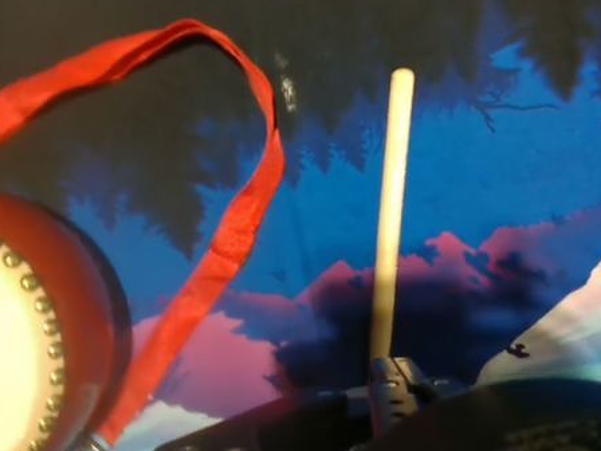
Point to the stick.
(392, 218)
